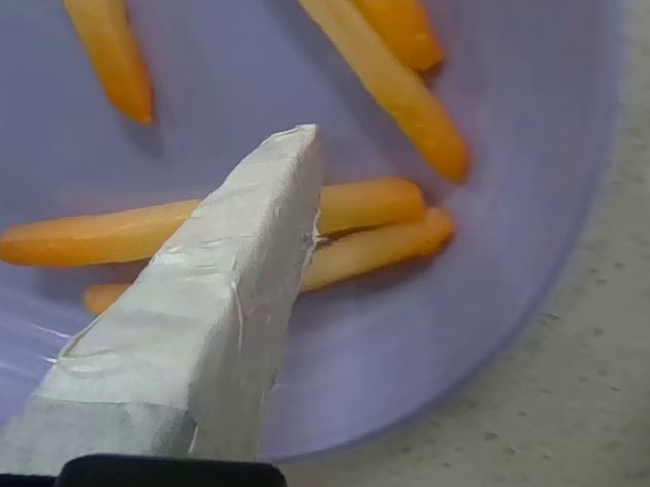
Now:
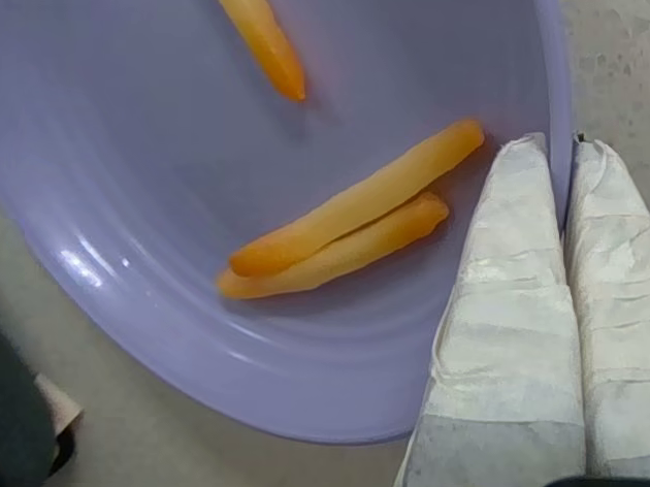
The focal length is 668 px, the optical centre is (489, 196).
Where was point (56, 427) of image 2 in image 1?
out of view
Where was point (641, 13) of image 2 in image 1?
out of view
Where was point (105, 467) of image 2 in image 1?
out of view
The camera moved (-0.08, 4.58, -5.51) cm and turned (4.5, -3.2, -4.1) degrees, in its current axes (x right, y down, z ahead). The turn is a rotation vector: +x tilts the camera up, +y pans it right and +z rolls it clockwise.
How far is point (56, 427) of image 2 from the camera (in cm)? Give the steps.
Match in image 1: out of view, so can't triangulate
Depth by eye ≈ 28.6 cm
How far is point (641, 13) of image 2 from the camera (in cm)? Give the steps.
Match in image 1: out of view, so can't triangulate
Depth by eye ≈ 18.4 cm
